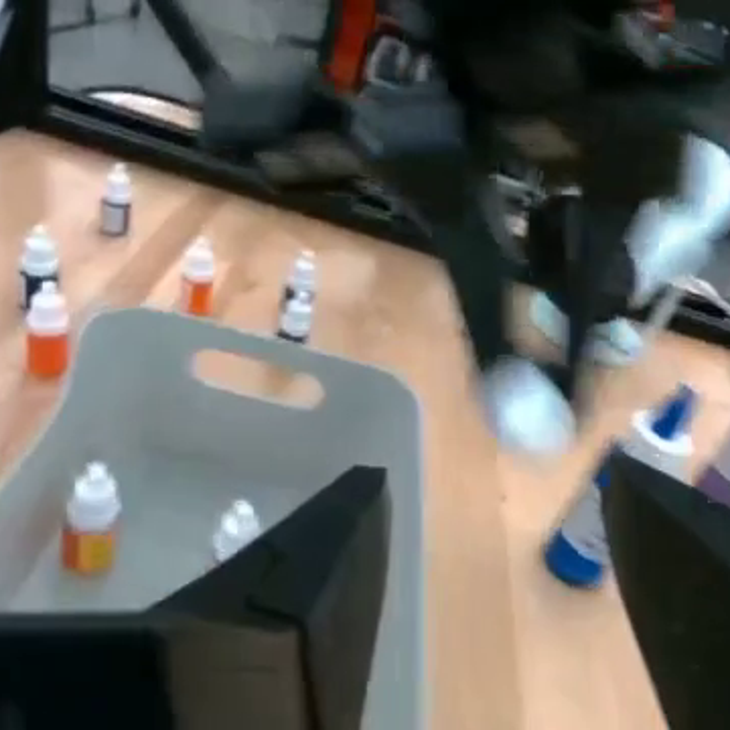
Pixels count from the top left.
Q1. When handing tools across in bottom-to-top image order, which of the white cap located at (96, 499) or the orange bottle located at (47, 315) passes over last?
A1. the orange bottle

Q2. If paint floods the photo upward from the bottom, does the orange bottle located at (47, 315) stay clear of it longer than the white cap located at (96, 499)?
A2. yes

